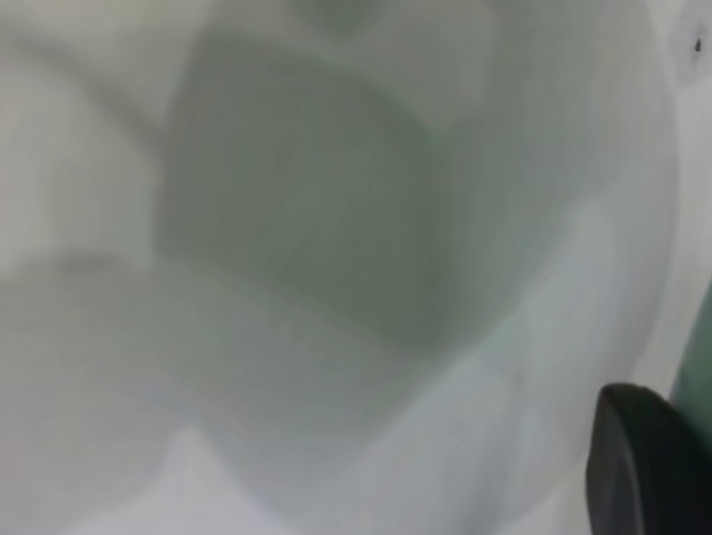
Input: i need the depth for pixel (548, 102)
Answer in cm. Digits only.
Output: 25.8
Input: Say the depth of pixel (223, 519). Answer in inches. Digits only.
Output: 8.2
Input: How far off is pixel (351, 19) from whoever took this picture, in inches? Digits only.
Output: 8.2
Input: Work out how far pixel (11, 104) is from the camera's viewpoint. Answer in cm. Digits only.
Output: 16.1
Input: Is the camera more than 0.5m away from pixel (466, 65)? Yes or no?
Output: no
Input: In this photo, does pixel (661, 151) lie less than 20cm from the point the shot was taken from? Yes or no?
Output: no
